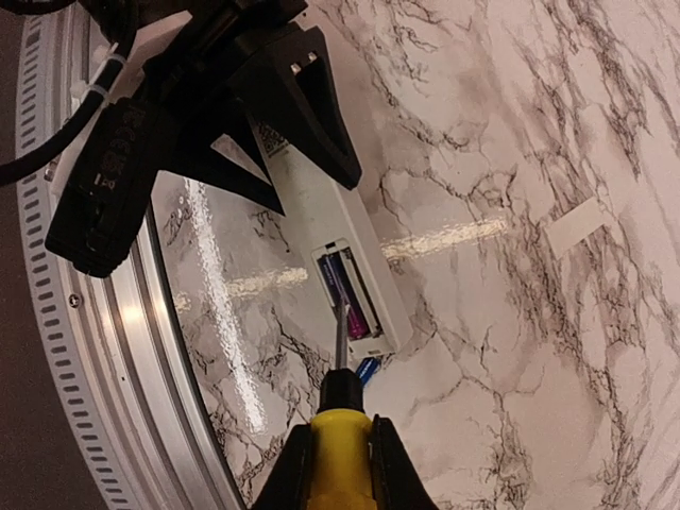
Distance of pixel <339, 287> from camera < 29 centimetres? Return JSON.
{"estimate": true}

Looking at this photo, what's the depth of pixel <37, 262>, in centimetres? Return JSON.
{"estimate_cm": 22.5}

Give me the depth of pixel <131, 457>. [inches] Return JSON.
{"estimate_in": 8.8}

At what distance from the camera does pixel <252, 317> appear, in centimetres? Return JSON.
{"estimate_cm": 23.0}

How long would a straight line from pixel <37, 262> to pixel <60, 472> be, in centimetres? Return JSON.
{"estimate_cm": 18.9}

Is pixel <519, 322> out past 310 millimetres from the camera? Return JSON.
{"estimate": false}

